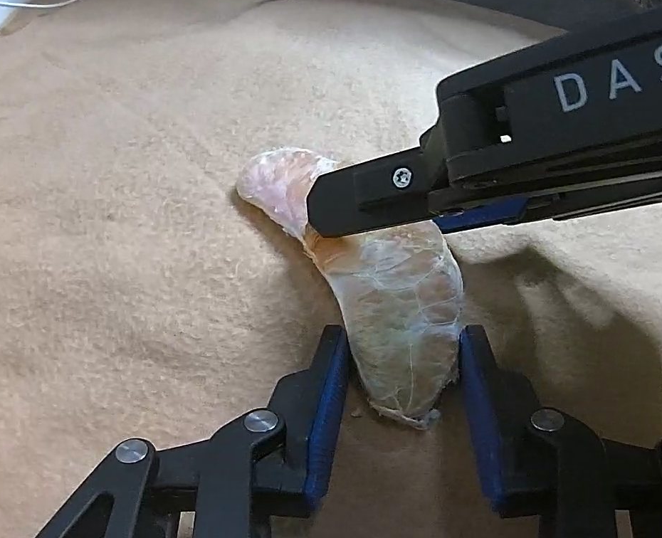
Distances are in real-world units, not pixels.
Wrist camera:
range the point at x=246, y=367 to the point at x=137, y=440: 4.6cm
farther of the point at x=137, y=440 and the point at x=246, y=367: the point at x=246, y=367
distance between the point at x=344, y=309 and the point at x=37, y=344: 10.0cm
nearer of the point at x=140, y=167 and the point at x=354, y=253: the point at x=354, y=253
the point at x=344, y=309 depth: 12.2cm
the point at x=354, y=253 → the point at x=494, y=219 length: 4.7cm
